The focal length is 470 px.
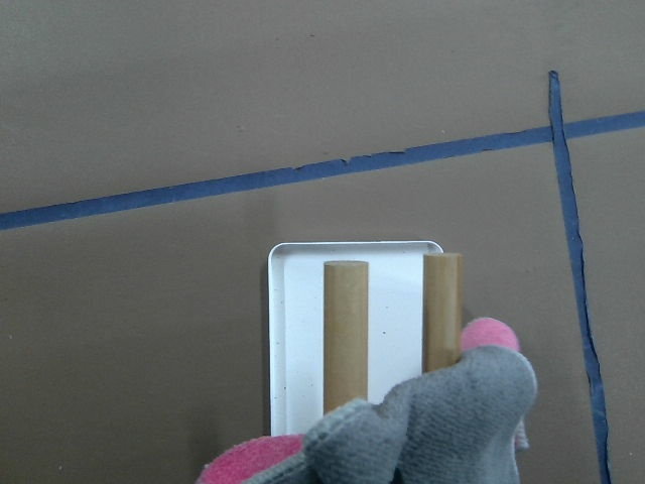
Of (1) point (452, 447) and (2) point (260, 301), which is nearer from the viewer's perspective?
(1) point (452, 447)

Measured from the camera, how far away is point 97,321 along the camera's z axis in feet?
0.944

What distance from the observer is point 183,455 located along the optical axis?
0.956 ft

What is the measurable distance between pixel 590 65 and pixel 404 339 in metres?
0.208

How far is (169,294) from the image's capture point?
28.9 cm

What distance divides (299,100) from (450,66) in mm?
96

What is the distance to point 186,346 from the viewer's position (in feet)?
0.951

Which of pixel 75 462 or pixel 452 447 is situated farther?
pixel 75 462

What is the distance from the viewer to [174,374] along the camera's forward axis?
0.290 metres

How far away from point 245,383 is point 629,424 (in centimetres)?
24.8

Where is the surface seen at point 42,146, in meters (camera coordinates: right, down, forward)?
(-0.170, -0.060, 0.284)

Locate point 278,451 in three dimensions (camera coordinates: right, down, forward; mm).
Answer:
(-13, 59, 135)

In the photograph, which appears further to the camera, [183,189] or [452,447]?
[183,189]

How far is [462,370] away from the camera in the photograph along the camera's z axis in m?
0.128

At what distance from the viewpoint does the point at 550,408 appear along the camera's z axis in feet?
0.979

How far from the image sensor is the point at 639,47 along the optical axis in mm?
294

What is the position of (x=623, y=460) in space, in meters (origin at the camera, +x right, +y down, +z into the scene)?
(0.194, 0.139, 0.301)

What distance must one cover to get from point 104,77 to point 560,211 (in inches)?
11.58

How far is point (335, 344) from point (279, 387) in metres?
0.153

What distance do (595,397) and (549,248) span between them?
0.101 meters

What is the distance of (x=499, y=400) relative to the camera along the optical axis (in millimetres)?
124
